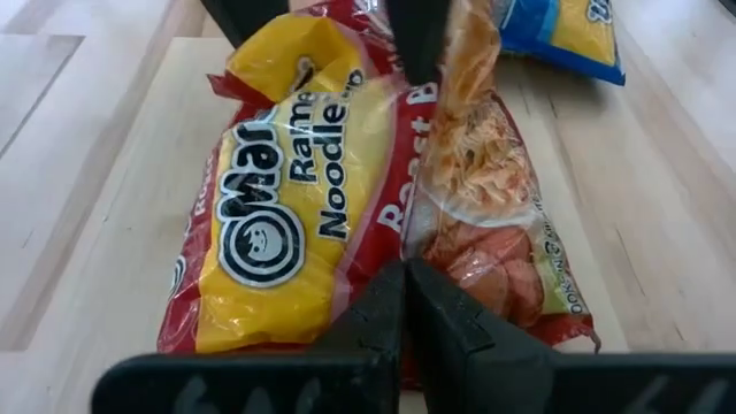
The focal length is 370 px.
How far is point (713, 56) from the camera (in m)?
0.18
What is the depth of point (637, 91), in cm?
16.5
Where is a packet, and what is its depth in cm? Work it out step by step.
Location: (292, 237)
Edges: (205, 169), (403, 208)
Span in pixels = √((403 − 205)² + (208 − 169)²) = 202 px
Real span ≈ 5.6 cm
Distance = focal length × real span ÷ span in pixels = 370 × 5.6 ÷ 202 = 10.3 cm
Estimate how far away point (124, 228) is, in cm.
11.9
